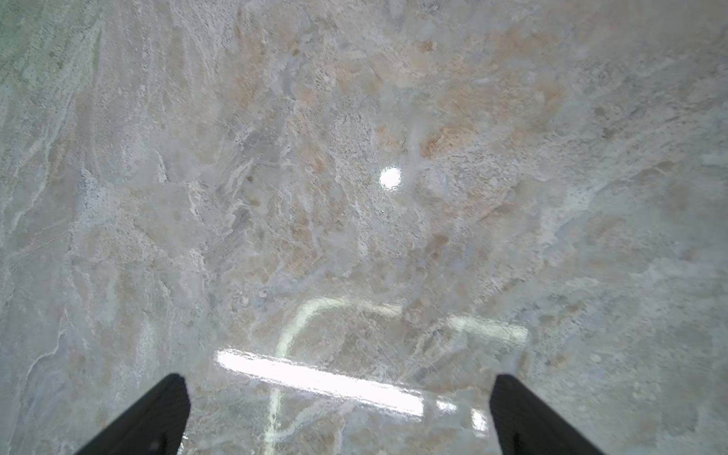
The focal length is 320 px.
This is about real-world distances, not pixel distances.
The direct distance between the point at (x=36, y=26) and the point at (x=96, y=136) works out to 112 mm.
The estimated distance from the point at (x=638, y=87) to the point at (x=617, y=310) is 124 mm.
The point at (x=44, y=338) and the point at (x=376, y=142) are 347 mm apart.
